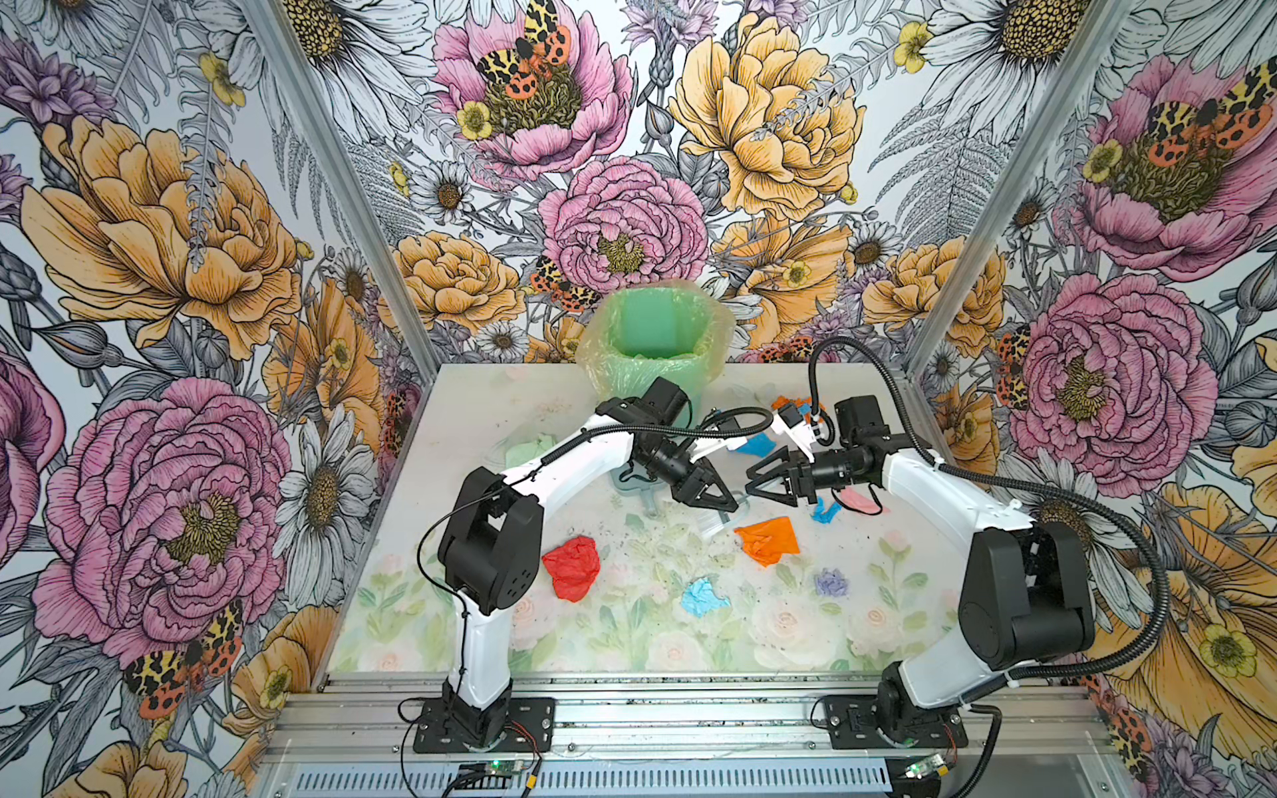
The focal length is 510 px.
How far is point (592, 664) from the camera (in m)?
0.811
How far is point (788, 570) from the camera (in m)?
0.912
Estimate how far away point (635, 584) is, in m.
0.894
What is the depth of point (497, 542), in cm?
50.5
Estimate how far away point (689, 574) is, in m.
0.905
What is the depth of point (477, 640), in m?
0.567
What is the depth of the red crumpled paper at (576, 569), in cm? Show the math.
True span ≈ 8.7 cm
Edge pixels: (552, 579), (599, 559)
Span in the image = sqrt((599 - 552)^2 + (579 - 559)^2) = 51 px
Distance from the camera = focal length * true span / span in the image = 510 * 8.7 / 51 = 87.0 cm
